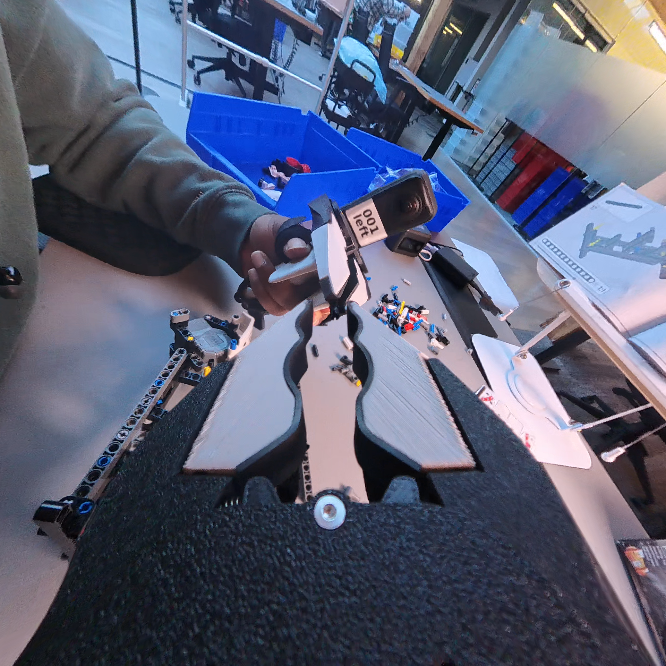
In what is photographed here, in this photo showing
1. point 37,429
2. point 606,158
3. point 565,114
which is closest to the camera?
point 37,429

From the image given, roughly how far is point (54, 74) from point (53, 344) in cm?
22.8

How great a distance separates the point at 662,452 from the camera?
1.981 m

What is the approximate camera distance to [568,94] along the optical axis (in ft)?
11.855

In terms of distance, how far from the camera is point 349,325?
0.430 ft

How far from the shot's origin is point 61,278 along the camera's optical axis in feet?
0.899

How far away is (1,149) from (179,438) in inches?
11.14

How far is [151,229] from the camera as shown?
330 millimetres

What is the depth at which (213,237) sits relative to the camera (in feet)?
0.967

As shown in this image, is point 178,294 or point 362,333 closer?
point 362,333

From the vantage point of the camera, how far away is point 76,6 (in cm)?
233.9

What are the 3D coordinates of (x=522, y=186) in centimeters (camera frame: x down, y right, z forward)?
(-223.9, 288.4, 425.9)

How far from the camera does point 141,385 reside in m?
0.246

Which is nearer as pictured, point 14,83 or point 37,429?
point 37,429

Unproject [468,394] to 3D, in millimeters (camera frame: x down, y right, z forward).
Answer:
(18, 40, 83)

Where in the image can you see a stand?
[548, 334]

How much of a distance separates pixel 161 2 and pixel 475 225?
4.520 meters

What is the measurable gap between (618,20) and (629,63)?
2.826 ft
